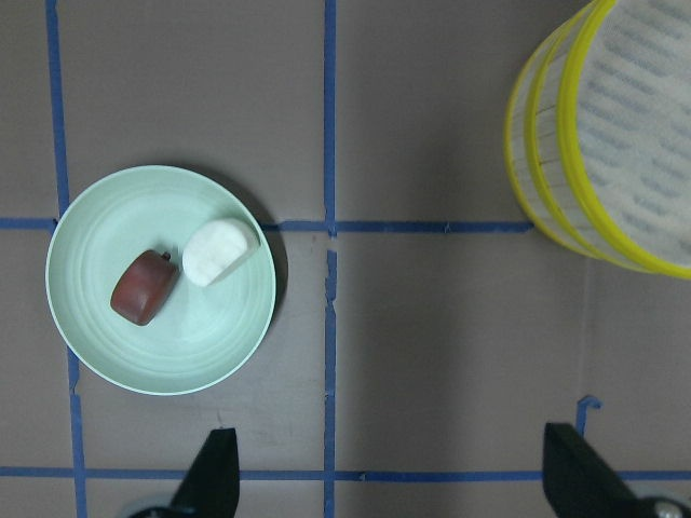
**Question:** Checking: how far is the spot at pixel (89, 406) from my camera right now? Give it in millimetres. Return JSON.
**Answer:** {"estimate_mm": 483}

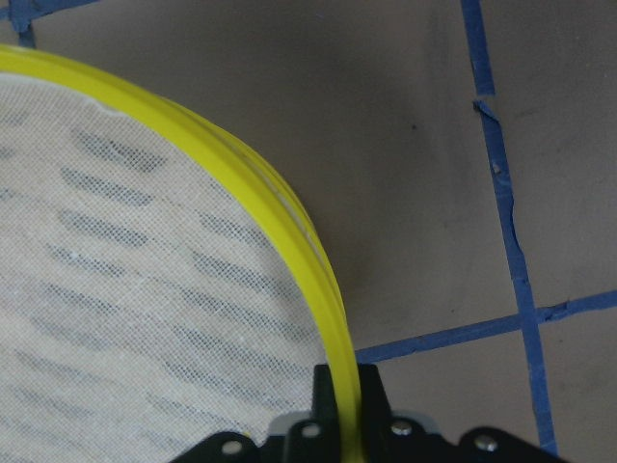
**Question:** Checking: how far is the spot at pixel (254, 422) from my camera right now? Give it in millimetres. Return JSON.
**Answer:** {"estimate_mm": 168}

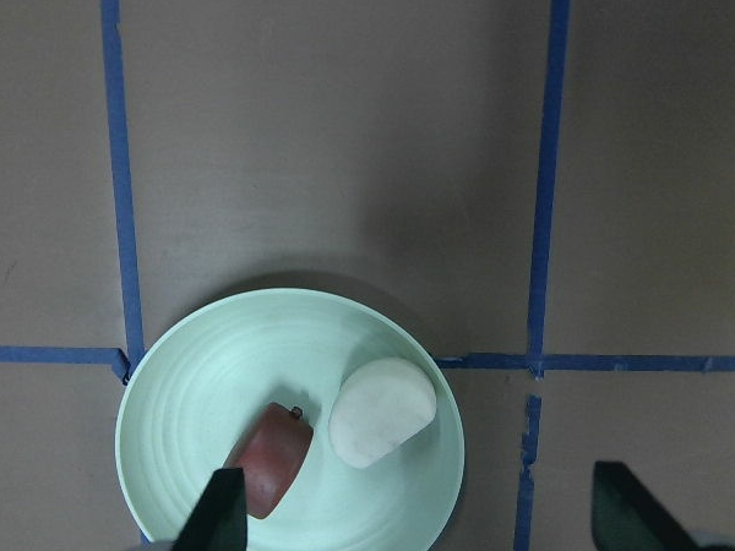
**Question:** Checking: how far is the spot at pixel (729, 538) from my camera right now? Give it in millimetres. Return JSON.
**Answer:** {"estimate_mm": 373}

